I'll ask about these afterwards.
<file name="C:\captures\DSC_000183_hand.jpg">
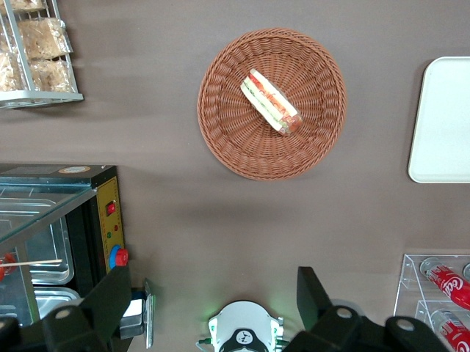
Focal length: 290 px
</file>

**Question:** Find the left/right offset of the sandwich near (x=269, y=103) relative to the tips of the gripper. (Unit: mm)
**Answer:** right 74

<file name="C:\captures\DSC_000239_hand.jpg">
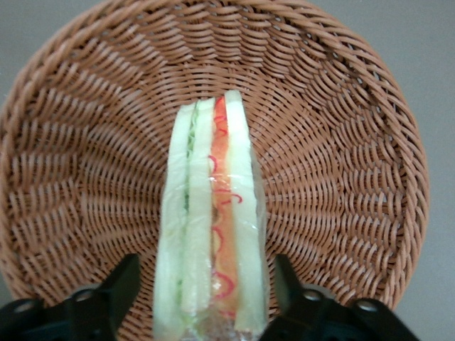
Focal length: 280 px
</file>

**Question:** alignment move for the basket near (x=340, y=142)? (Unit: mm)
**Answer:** right 99 and up 68

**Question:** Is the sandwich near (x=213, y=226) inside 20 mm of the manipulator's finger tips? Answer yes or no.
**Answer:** no

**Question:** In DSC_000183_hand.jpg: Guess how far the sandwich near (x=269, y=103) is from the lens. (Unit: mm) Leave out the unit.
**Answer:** 518

